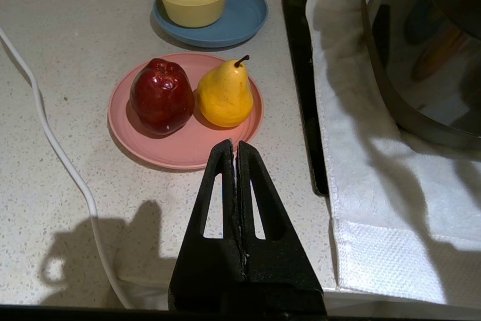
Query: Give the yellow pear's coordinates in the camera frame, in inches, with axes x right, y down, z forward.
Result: (1.0, -3.2, 13.2)
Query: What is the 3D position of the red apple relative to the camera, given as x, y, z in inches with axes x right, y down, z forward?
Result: (-1.8, -2.9, 12.5)
